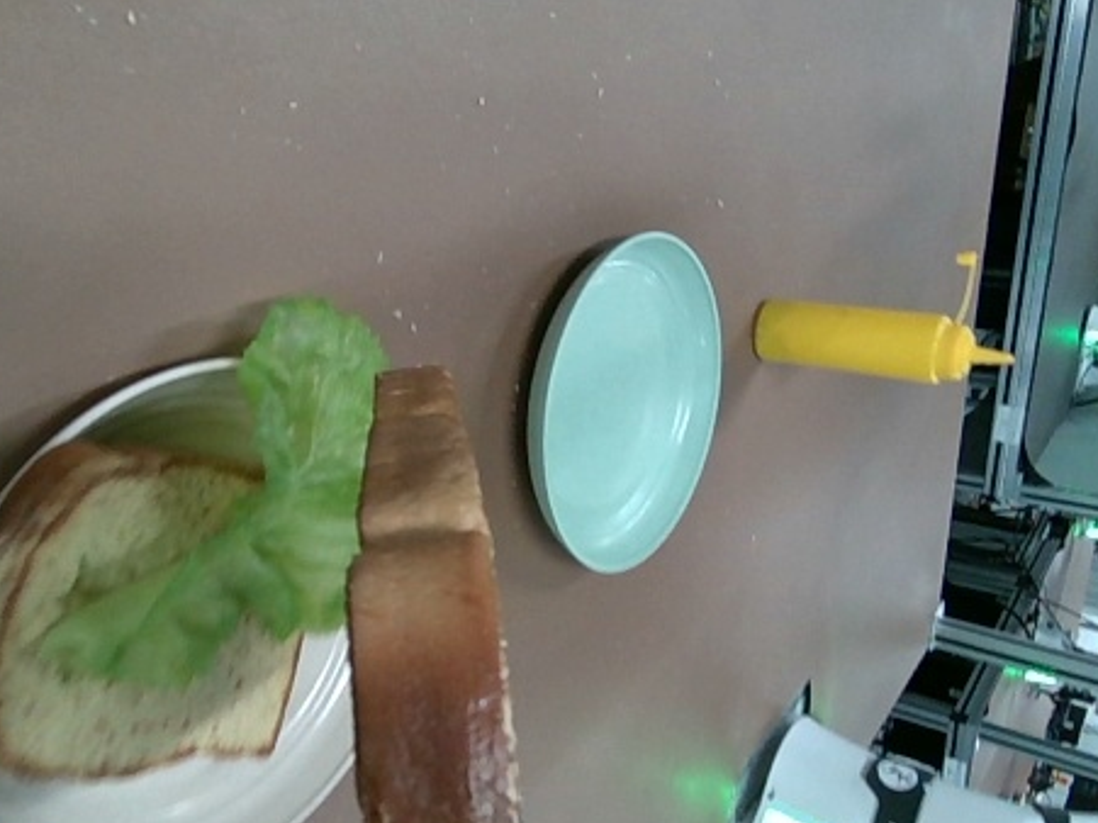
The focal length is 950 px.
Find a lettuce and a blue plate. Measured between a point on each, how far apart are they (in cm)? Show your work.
Lettuce: pixel (273, 563), depth ≈ 34.7 cm
Blue plate: pixel (624, 385), depth ≈ 59.4 cm
Offset across the image ≈ 18.0 cm
Depth offset = 59.4 − 34.7 = 24.7 cm
Straight-line distance = √(offset across the image² + depth offset²) = √(18.0² + 24.7²) = 30.6 cm
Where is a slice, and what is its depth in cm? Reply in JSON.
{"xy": [96, 514], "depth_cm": 29.7}
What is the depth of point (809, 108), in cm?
76.7
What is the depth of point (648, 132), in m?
0.575
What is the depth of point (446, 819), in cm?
11.5
